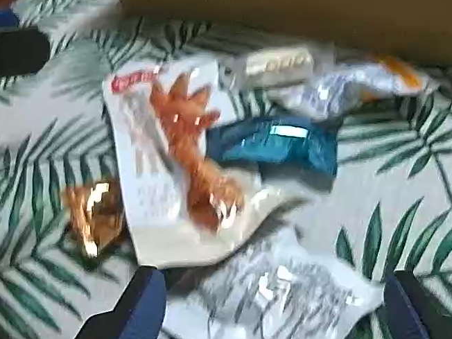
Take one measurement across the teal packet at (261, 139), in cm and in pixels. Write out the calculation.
Real span ≈ 6.3 cm
Endpoints: (206, 134), (336, 148)
Span in the image = √((336 − 206)² + (148 − 134)²) = 131 px
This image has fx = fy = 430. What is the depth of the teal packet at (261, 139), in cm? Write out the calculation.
Depth = focal length × real span / span in the image = 430 × 6.3 / 131 = 20.7 cm
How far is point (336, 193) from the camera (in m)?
0.193
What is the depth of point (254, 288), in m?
0.145
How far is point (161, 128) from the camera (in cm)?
20.2
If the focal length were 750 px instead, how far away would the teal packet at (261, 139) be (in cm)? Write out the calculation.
Depth = focal length × real span / span in the image = 750 × 6.3 / 131 = 36.1 cm
